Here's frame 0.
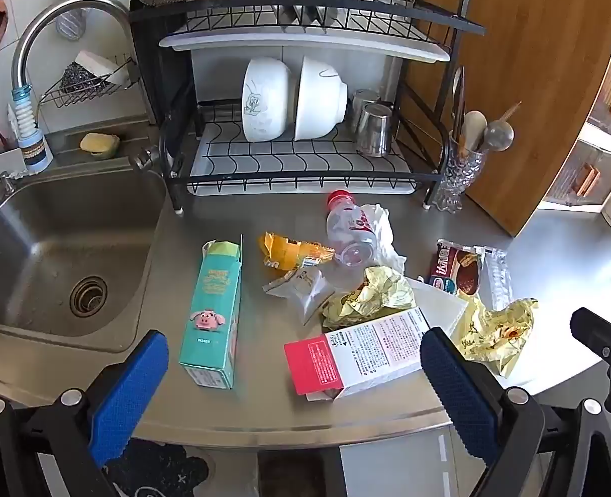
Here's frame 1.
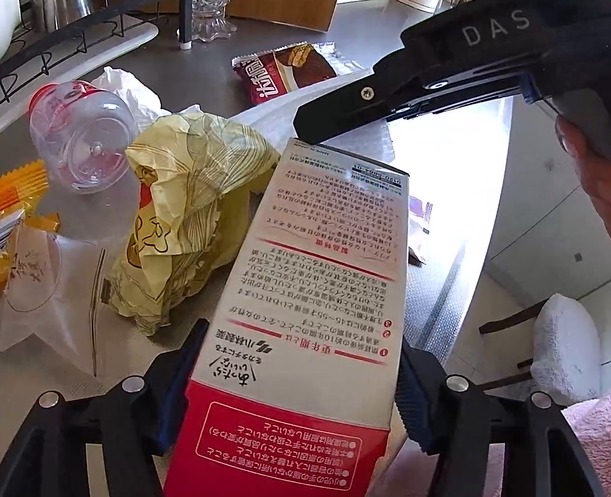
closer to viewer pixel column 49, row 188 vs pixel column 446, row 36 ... Pixel column 446, row 36.
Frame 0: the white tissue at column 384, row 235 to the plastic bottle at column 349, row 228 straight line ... 2.8in.
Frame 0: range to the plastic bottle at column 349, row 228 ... 14.7in.
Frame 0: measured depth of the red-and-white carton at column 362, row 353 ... 10.9in.
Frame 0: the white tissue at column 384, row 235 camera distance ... 16.4in.
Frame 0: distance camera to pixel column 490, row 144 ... 14.5in.
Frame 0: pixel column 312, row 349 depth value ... 11.0in.
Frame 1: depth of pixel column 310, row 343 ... 3.4in.
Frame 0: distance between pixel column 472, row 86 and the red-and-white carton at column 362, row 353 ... 17.7in.
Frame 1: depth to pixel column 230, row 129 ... 5.0in.
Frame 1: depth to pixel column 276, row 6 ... 11.8in.
